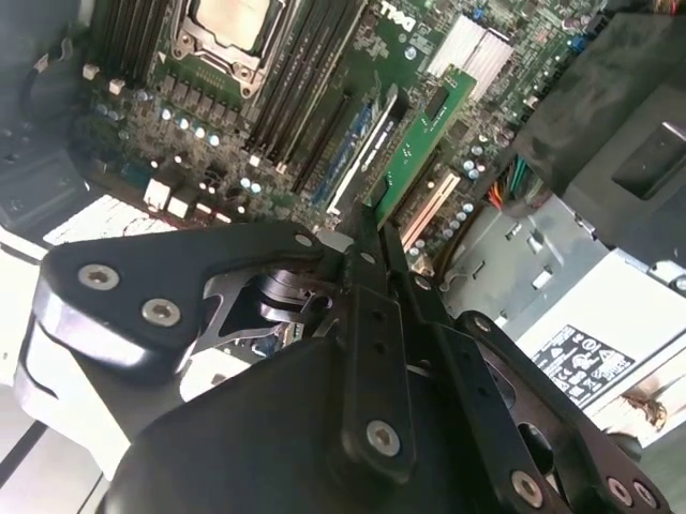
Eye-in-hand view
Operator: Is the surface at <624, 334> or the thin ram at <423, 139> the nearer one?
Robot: thin ram at <423, 139>
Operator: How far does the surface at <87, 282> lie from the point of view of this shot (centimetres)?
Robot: 7.2
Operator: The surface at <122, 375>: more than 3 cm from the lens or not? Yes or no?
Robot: Yes.
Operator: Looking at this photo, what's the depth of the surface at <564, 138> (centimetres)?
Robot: 24.1
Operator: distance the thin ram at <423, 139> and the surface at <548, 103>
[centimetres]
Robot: 16.8
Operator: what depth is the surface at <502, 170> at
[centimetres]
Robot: 31.1
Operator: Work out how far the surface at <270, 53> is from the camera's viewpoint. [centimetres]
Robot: 30.5
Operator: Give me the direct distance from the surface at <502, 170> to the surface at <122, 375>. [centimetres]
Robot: 29.7
